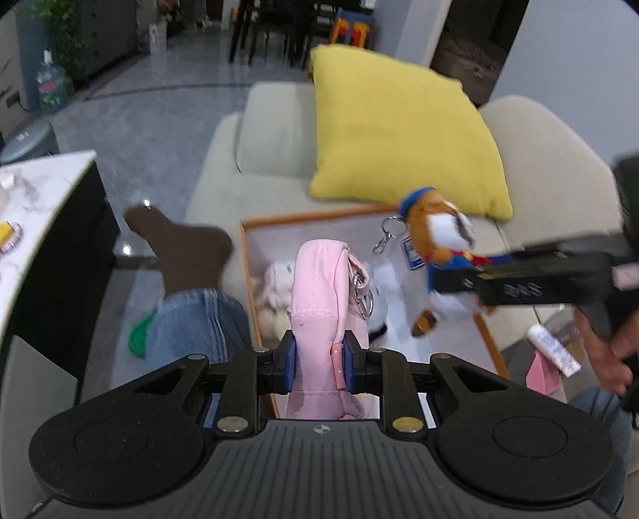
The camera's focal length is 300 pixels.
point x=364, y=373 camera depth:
9.8cm
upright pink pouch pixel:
x=322, y=295
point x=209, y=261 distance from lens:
36.0cm
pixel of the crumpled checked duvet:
Not visible
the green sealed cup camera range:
Not found
